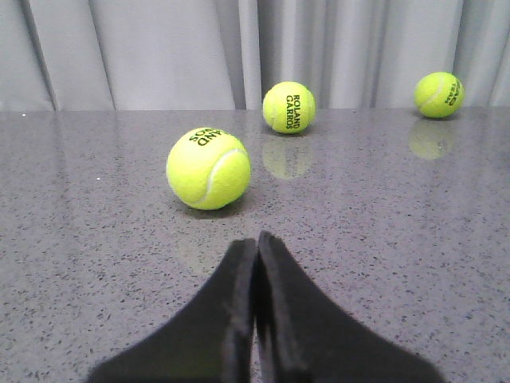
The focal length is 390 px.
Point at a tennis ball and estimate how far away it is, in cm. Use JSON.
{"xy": [208, 163], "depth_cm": 29.7}
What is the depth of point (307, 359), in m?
0.060
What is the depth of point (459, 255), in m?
0.269
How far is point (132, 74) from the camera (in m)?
0.635
